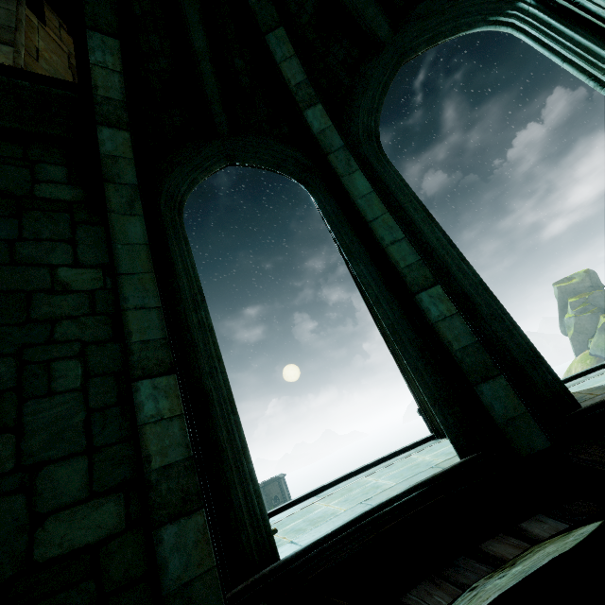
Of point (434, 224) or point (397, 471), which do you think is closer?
point (434, 224)

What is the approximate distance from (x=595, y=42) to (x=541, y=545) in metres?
5.08

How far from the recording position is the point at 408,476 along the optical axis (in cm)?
398

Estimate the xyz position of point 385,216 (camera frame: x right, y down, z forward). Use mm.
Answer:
(1152, -1192, 4215)

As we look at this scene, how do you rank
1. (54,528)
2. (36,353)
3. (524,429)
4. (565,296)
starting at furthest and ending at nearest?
(565,296), (524,429), (36,353), (54,528)

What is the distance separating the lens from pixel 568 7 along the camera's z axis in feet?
11.5

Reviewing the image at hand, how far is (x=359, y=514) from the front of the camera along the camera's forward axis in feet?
9.62

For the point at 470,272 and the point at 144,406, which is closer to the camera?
the point at 144,406

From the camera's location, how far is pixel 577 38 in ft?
11.6

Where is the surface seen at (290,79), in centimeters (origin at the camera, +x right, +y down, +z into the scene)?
(-19, -359, 488)

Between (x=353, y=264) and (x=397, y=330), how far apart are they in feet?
3.86

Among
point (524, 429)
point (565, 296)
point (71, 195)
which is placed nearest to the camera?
point (524, 429)

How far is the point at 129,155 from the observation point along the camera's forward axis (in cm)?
408

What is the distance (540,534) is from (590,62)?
4.97 m

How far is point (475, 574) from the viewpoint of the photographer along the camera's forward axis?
94.4 inches

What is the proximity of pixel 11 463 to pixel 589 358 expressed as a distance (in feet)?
238

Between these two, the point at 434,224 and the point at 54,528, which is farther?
the point at 434,224

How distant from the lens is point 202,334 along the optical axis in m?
3.65

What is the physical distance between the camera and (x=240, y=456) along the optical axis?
122 inches

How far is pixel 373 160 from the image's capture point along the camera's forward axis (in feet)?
16.1

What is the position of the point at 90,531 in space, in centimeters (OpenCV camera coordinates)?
(-152, 164, 217)

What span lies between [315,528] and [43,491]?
2689 mm

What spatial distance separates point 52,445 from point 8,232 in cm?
226
